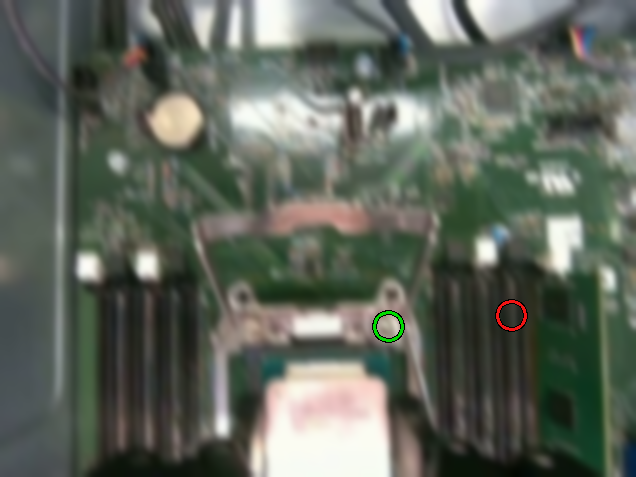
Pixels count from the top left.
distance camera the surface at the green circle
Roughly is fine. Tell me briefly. 16cm from the camera.
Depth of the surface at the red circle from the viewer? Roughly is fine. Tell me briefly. I'd estimate 16cm.
